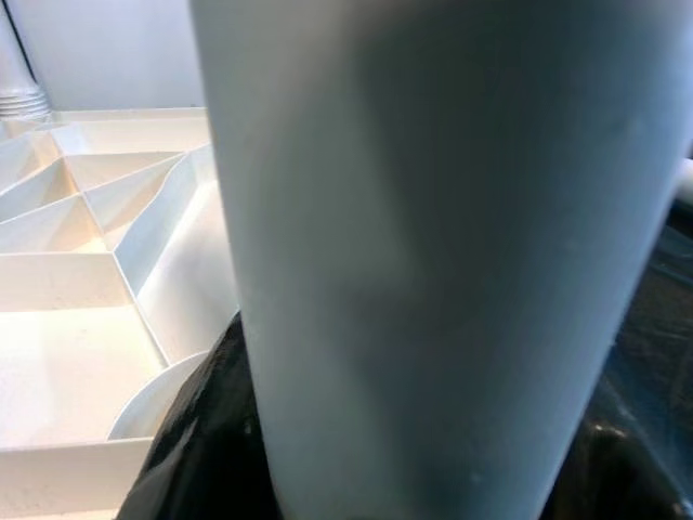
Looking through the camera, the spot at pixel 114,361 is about 0.214 m away.
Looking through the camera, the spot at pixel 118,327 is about 0.236 m away.
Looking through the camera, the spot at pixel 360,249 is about 0.052 m away.
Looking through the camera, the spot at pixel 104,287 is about 0.262 m away.
